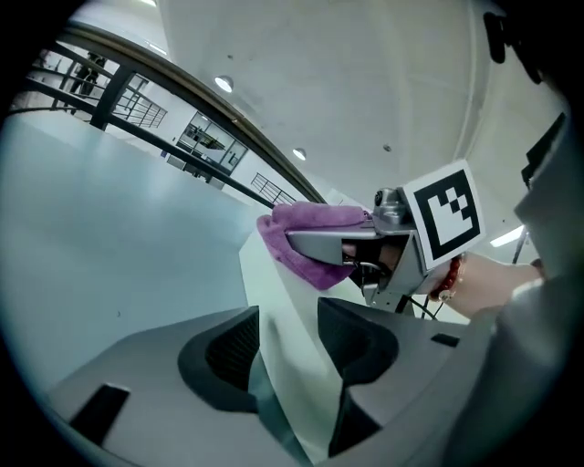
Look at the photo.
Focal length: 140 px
Q: What's the distance to the slab @ (x=277, y=292) from the camera position in cm? Round it.
A: around 12 cm
Q: How far does the surface at (x=334, y=227) lie from the point of view of this shot in cm? Round it.
A: around 14 cm
Q: 7 cm — is the surface at (x=390, y=283) closer than that to the camera?
A: nope
Q: Okay, the surface at (x=380, y=138) versus the surface at (x=331, y=150): which one's closer to the camera?
A: the surface at (x=380, y=138)
Q: Depth to the surface at (x=197, y=197), please. I need it in cm. Round it.
A: around 28 cm
Q: How far would I have to move to get from the surface at (x=390, y=283) to the slab @ (x=277, y=292) in a straight line in cm? Round it.
A: around 11 cm
Q: Which one is less deep in the scene, the surface at (x=384, y=140) or the surface at (x=307, y=119)?
A: the surface at (x=384, y=140)
Q: In the actual world, the surface at (x=197, y=197) is how far from the surface at (x=331, y=150) in cm? Round it.
A: around 487 cm
